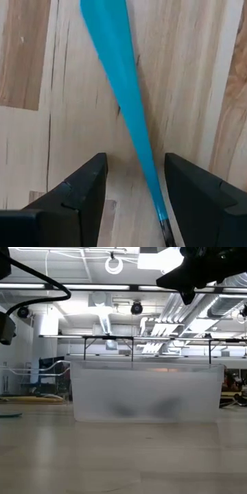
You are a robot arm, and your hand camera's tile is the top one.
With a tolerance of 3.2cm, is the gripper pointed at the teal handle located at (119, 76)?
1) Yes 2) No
2

